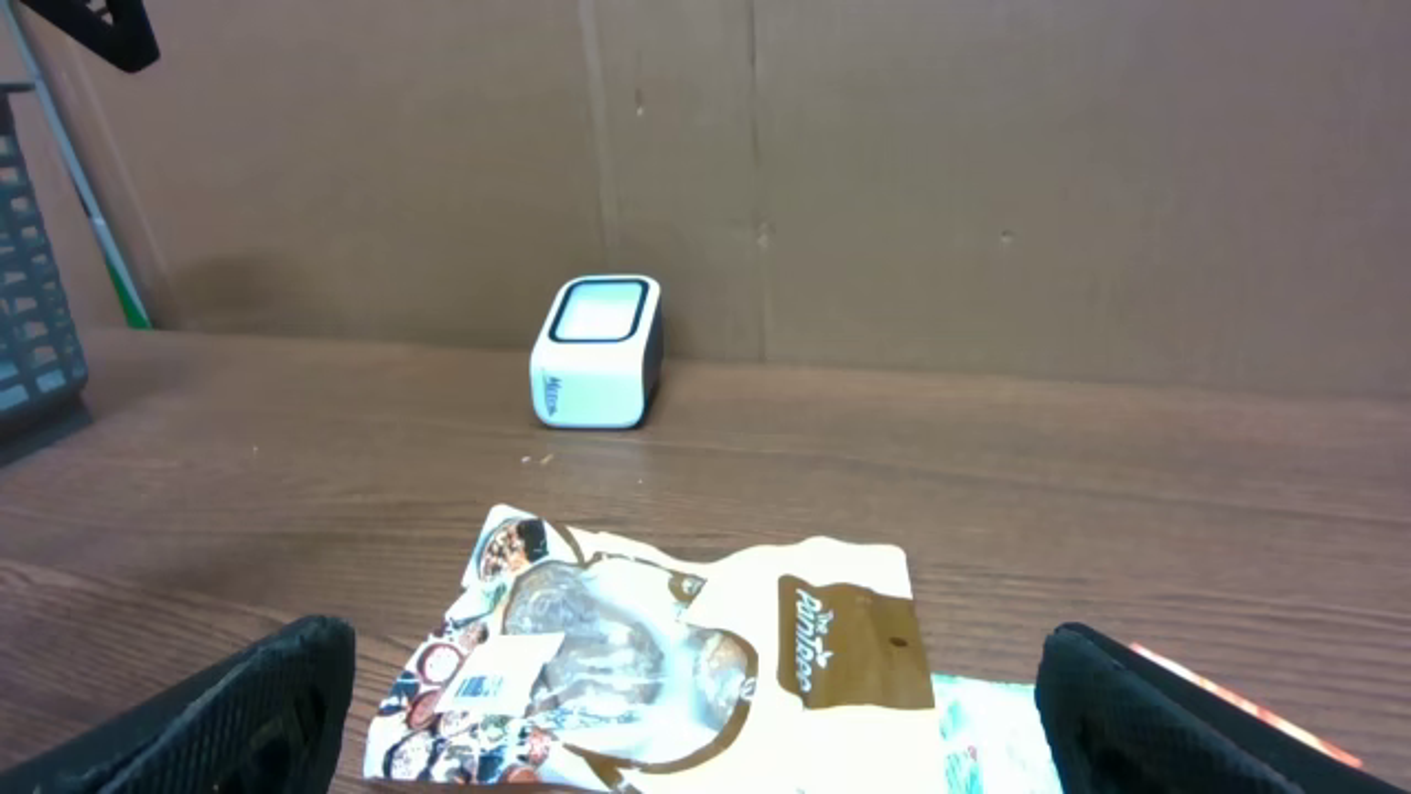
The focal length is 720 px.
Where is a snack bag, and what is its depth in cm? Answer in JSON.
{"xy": [625, 669], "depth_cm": 30.7}
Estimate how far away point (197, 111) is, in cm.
76.1
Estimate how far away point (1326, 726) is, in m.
0.283
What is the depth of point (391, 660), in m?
0.353
